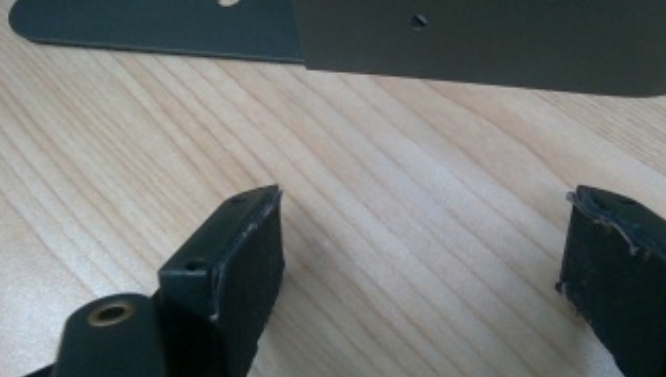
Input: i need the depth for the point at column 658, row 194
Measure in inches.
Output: 4.3 in
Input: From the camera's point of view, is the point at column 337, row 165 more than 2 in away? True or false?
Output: True
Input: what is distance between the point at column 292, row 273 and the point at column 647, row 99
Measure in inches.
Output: 4.3 in
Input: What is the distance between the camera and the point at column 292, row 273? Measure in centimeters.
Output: 10.8 cm
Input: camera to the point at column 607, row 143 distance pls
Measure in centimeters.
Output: 11.7 cm
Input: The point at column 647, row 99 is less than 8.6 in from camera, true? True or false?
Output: True
